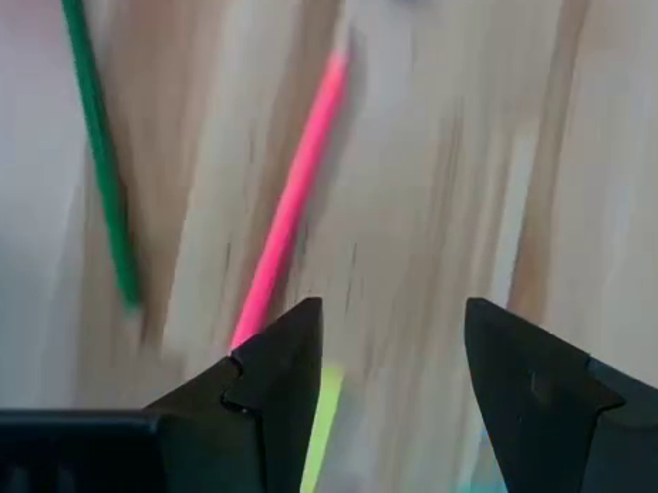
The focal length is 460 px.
Going sideways from the right border of the picture to the green pencil at (101, 152), would the path cross the pink pencil at (293, 195)'s horizontal position?
=> yes
Sweeping the pink pencil at (293, 195) closer to the green pencil at (101, 152): fingers go on which side of the pink pencil at (293, 195), right or left, in the camera view?
=> right
